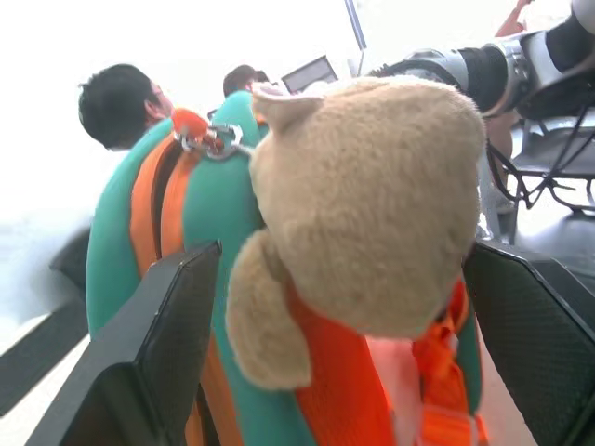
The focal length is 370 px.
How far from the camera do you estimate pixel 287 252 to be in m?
0.09

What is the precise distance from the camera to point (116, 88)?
881 mm

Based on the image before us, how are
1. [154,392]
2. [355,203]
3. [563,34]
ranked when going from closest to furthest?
[154,392]
[355,203]
[563,34]

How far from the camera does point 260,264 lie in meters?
0.10

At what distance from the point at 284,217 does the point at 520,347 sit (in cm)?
6.0

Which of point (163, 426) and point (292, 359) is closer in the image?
point (163, 426)

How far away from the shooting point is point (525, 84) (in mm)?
312

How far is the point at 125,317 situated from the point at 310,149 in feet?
0.19

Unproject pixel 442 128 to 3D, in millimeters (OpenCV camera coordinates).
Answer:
(34, -22, 84)

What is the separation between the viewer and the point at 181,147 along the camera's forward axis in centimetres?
13.3

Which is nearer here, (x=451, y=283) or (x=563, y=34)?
(x=451, y=283)

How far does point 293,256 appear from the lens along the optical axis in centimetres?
9.0

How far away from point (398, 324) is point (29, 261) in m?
0.97

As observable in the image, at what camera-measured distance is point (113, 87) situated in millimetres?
879

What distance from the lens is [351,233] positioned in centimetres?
8.4

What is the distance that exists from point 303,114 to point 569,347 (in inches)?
2.96

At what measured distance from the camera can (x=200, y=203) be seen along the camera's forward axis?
11.9 cm

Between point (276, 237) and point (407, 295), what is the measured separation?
3.5cm

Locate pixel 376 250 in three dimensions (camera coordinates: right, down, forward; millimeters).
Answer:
(18, 6, 84)

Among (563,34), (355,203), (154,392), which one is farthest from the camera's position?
(563,34)

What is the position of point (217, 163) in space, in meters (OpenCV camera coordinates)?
(-0.027, -0.021, 0.125)
